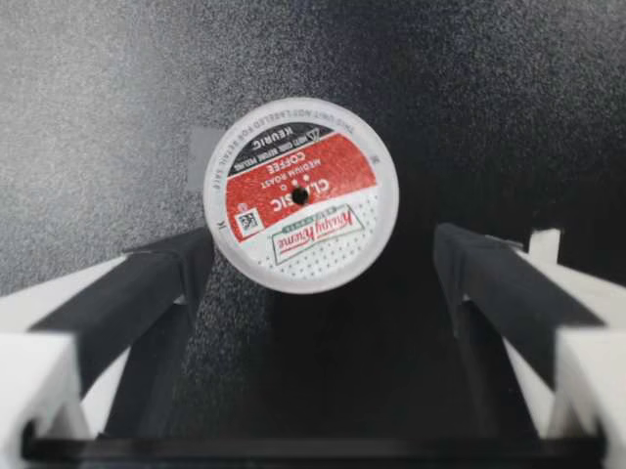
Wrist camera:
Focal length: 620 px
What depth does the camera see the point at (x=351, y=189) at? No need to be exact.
Maybe 6 in.
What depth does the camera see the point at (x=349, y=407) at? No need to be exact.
Maybe 8 in.
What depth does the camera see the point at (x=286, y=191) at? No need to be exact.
Maybe 7 in.
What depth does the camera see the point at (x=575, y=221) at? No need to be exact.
Maybe 8 in.
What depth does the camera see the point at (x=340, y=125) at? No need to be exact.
Maybe 6 in.
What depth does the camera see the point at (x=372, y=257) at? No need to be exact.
Maybe 6 in.
